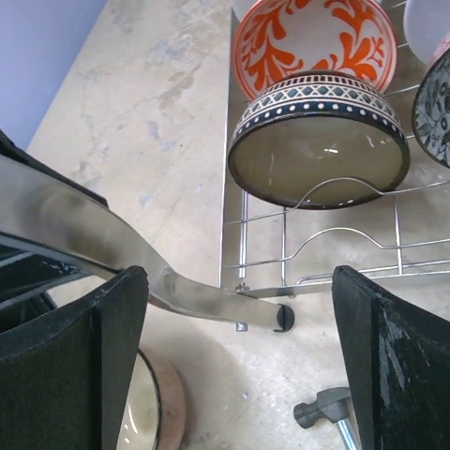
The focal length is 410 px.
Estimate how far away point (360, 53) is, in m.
0.26
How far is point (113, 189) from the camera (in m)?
0.52
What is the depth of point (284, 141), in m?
0.24
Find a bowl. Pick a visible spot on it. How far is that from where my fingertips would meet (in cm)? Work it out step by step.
Where the fingertips would meet: pixel (238, 273), depth ≈ 15.0 cm
Bowl: pixel (319, 133), depth ≈ 23.1 cm
Ahead = object depth − fingertip depth = 23.1 − 15.0 = 8.1 cm
Right of the fingertips ≈ 4.5 cm
Down from the fingertips ≈ -7.1 cm
Straight-line distance = √(ahead² + right² + down²) = √(8.1² + 4.5² + (-7.1)²) = 11.7 cm
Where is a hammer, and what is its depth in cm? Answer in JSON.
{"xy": [330, 405], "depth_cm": 28.8}
